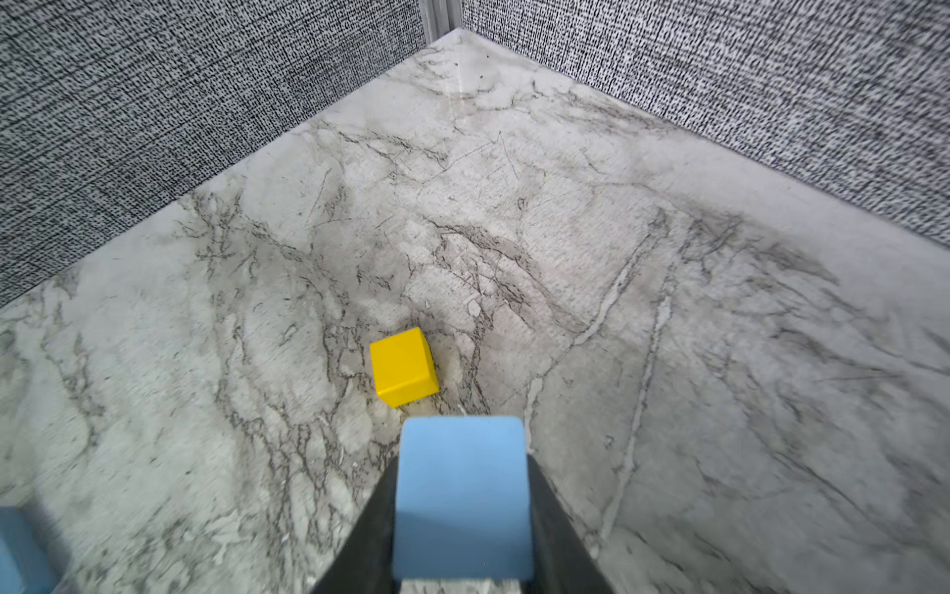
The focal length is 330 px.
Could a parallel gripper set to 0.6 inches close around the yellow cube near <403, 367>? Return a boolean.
False
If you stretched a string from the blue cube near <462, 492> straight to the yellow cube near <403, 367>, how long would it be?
Roughly 4.6 inches.
